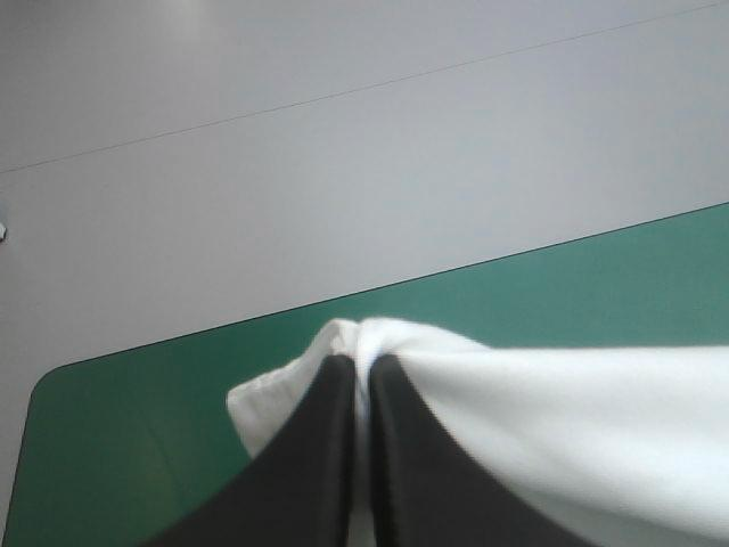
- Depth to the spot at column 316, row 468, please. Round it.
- 3 inches
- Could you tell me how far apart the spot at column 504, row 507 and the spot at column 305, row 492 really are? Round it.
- 1 inch
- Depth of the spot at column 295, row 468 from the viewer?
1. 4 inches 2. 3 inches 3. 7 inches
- 2
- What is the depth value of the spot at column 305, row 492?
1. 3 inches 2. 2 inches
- 1
